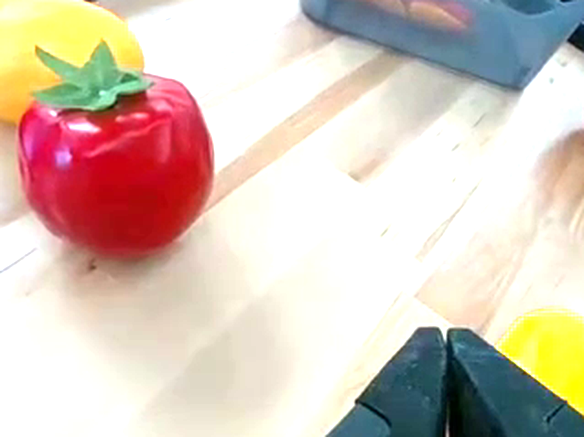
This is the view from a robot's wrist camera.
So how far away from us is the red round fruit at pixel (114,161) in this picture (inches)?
8 inches
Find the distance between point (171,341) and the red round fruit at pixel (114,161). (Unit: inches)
3 inches
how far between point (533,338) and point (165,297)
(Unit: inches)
6 inches
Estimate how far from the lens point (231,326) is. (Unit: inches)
9 inches
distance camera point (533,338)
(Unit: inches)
8 inches
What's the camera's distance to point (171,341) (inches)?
9 inches
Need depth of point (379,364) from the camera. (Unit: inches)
9 inches
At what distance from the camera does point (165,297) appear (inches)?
9 inches
